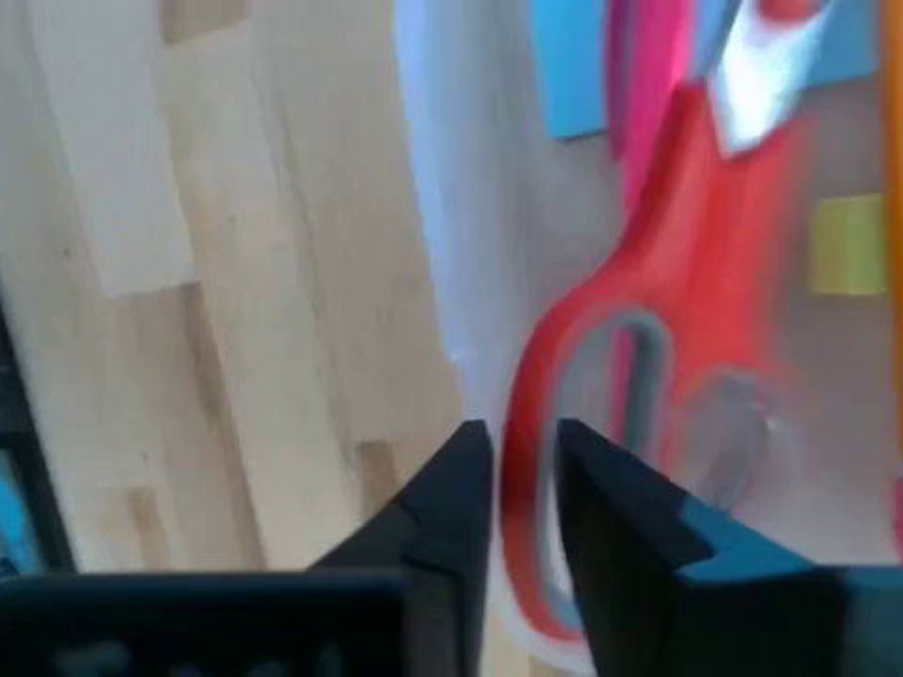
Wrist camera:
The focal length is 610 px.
- How far sideways must you move the gripper to be aligned with the pink pen at pixel (648,78)? (Unit: cm)
- 2.3 cm right
- From the tips of the fingers, how far forward along the approach axis is the pink pen at pixel (648,78)? (Unit: cm)
- Approx. 3.1 cm
- Teleop check: in the wrist view, should I jog up or down to line up with the pink pen at pixel (648,78), and how far? (Unit: cm)
- 6.2 cm up
